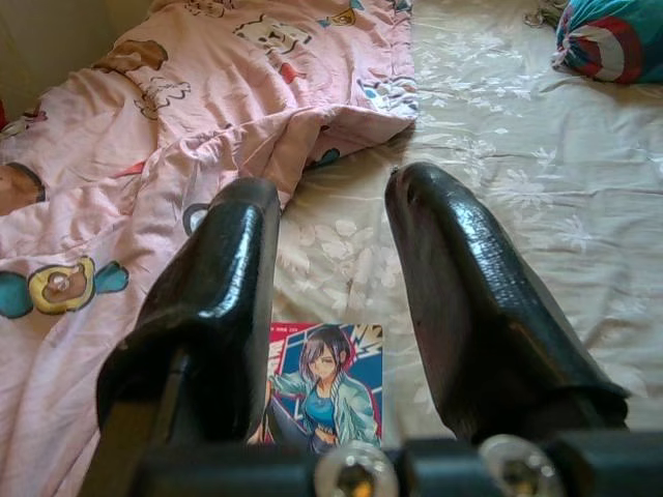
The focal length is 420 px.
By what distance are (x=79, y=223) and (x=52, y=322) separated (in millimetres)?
133

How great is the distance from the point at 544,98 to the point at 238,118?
0.594 metres

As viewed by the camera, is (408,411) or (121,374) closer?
(121,374)

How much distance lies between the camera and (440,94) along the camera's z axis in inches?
32.15

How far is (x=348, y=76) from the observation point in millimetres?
819

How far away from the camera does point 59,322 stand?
0.405 meters

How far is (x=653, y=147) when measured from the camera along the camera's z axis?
2.318 ft

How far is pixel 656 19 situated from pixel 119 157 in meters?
0.969

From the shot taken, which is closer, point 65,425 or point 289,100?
point 65,425

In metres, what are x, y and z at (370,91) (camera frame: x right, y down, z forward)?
(0.072, -0.284, 0.773)

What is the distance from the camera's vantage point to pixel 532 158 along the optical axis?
0.680 metres

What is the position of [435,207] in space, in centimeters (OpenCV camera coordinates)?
(1.8, -0.6, 7.3)

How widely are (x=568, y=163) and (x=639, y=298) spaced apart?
27.4 cm

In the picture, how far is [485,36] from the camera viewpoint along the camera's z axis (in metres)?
1.022

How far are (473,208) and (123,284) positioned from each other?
17.52 inches

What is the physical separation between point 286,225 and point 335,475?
0.505m

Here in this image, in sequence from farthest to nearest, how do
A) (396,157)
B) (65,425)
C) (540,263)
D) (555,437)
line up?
(396,157)
(540,263)
(65,425)
(555,437)

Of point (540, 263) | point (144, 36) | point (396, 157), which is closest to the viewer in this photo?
point (540, 263)

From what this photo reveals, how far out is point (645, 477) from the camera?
0.051 metres

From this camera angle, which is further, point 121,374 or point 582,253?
point 582,253

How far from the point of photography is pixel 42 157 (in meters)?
0.596

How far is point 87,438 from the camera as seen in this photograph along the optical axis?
1.135ft

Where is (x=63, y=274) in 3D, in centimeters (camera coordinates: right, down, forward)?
(-28.4, 3.3, 43.7)
